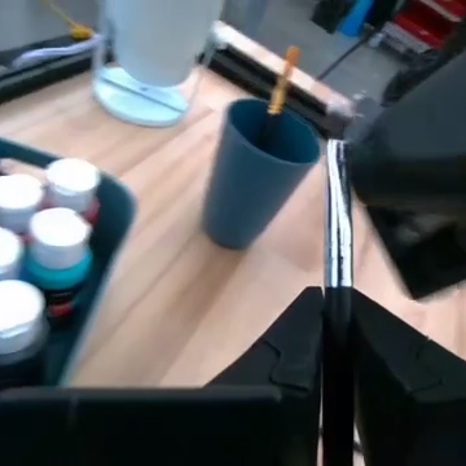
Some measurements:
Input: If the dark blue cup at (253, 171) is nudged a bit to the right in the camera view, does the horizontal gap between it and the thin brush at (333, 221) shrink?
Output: yes
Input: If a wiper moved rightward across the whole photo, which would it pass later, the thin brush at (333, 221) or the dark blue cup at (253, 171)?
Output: the thin brush
